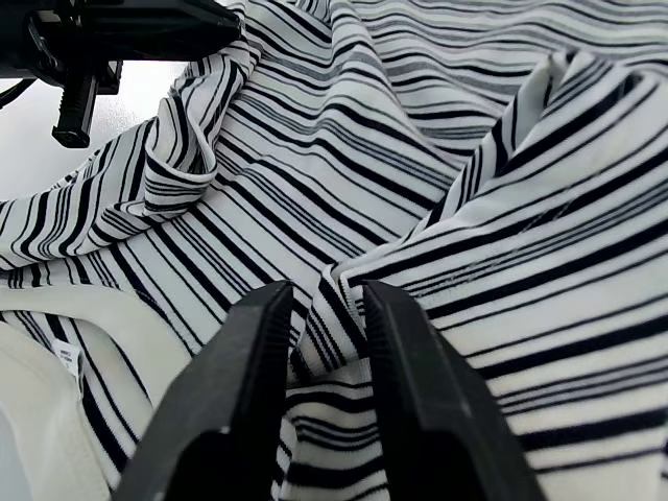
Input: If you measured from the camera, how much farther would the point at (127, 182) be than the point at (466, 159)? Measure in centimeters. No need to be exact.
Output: 5 centimetres
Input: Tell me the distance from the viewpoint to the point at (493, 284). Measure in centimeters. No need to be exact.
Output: 9 centimetres
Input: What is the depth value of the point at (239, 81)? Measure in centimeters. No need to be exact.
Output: 18 centimetres
